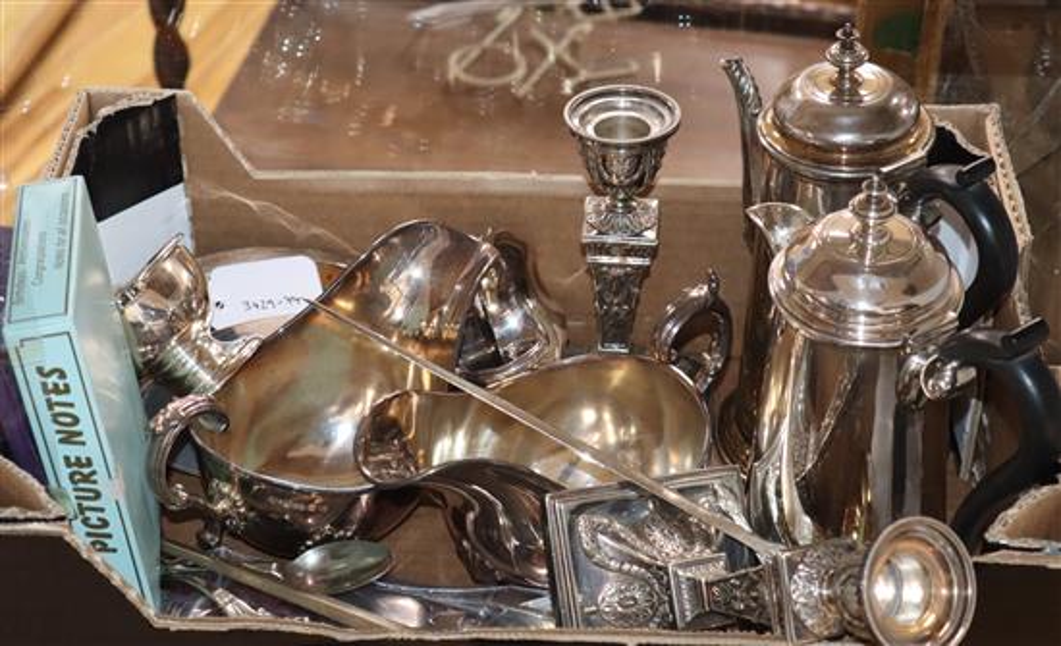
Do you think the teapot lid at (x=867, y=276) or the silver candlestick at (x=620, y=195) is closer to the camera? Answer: the teapot lid
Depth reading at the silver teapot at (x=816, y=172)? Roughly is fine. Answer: 1164 mm
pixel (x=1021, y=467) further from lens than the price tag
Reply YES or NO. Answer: NO
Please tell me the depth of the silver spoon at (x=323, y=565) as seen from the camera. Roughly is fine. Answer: 1197 mm
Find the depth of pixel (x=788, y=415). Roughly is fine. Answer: 1121 mm
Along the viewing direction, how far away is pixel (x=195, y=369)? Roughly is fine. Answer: 1248 mm
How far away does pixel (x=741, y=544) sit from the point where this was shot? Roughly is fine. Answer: 1120 mm
